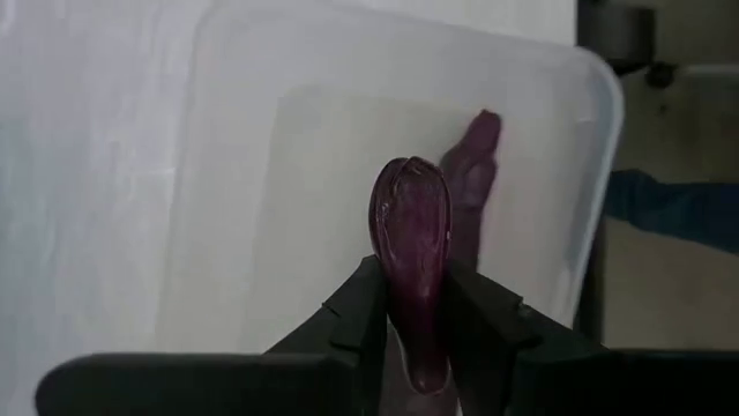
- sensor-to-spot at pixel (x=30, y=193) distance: 0.178 metres
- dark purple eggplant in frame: Y
